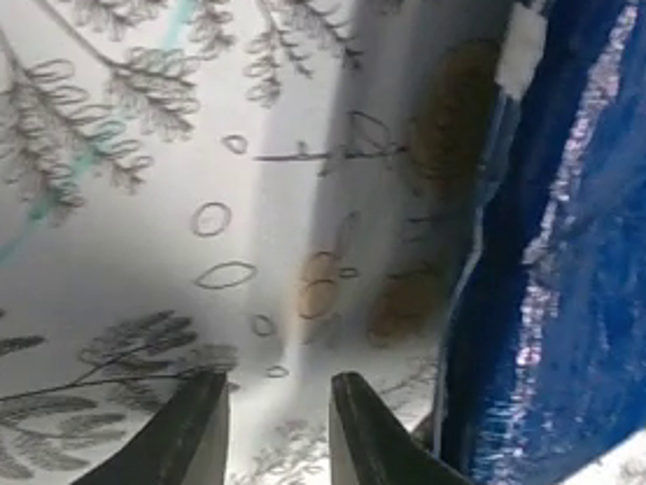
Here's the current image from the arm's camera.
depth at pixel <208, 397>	5.1 inches
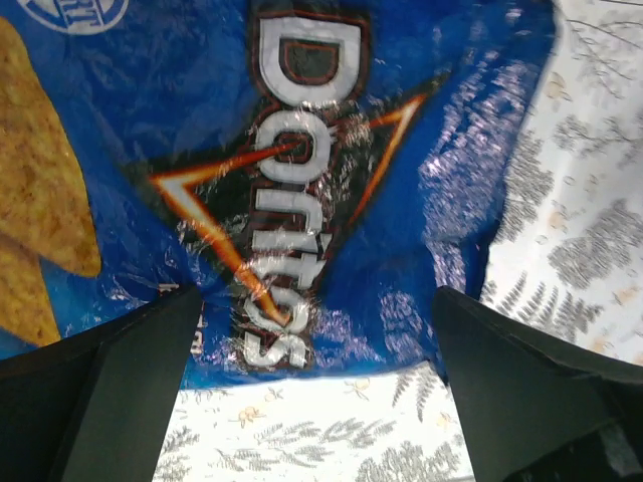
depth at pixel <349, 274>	6.2 inches
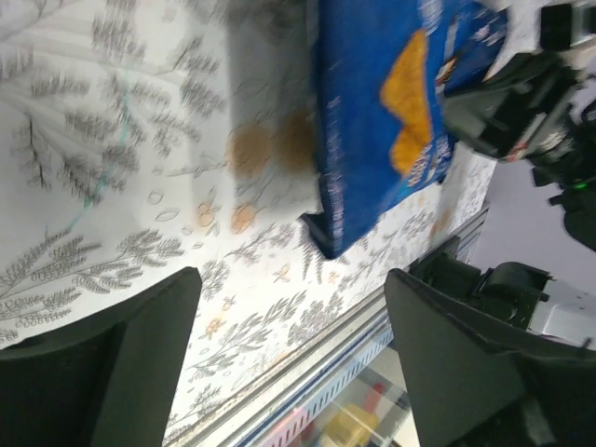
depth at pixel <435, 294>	4.3 inches
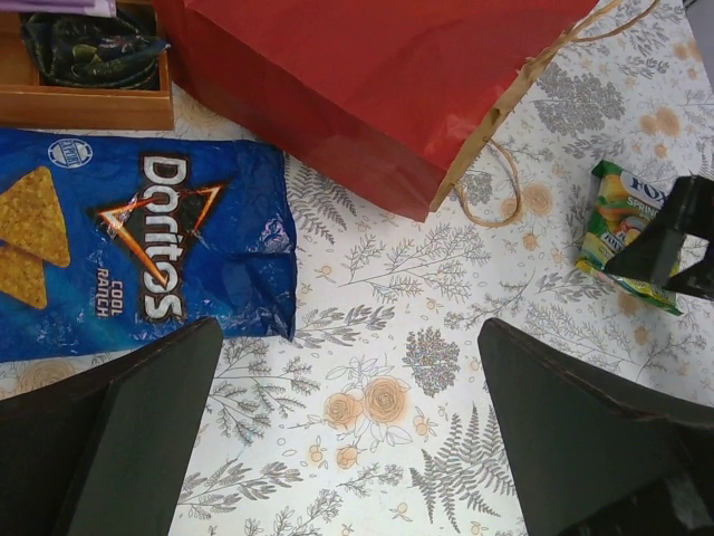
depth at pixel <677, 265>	20.8 inches
